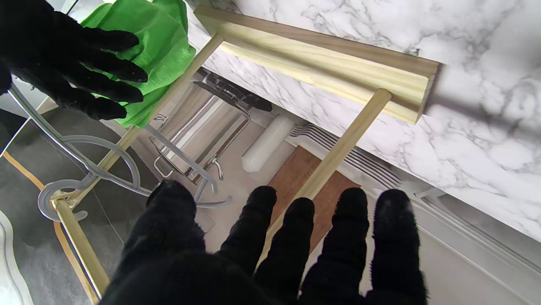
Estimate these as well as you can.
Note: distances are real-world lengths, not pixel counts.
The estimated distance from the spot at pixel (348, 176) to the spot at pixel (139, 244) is 463 mm.
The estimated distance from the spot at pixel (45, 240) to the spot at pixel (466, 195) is 1026 mm.
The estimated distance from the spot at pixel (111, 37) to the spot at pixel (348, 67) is 256 mm.
